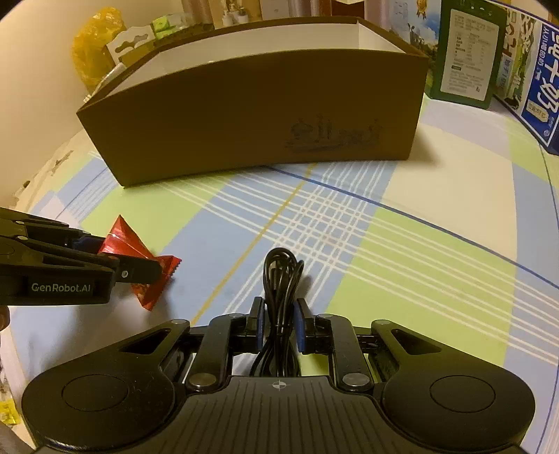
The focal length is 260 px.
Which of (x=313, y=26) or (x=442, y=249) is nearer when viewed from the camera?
(x=442, y=249)

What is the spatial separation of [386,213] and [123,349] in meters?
0.212

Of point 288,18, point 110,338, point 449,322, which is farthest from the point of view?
point 288,18

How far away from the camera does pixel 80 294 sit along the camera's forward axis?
95mm

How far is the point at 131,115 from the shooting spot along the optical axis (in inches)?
7.88

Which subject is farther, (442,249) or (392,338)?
(442,249)

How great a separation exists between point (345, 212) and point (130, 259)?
0.563 feet

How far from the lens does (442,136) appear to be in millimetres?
268

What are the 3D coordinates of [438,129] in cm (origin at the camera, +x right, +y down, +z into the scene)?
(21.2, -14.9, 27.7)

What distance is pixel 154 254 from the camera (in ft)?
0.713

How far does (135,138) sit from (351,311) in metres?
0.256

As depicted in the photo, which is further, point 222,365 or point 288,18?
point 288,18

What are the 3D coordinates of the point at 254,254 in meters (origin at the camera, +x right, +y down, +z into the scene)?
(-0.019, 0.010, 0.206)

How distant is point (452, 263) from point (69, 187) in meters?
0.509

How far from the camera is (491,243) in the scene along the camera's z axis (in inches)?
7.02

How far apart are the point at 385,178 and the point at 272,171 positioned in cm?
11.4

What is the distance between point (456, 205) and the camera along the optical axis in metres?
0.206

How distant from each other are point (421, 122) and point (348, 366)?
13.49 inches

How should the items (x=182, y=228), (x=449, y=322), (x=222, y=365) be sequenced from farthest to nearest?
(x=182, y=228) → (x=449, y=322) → (x=222, y=365)

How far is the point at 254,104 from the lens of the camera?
0.202 m

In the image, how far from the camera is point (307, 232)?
21.2cm

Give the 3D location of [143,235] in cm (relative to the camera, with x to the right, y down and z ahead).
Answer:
(-13.4, -0.6, 23.3)

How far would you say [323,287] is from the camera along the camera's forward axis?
18.2cm
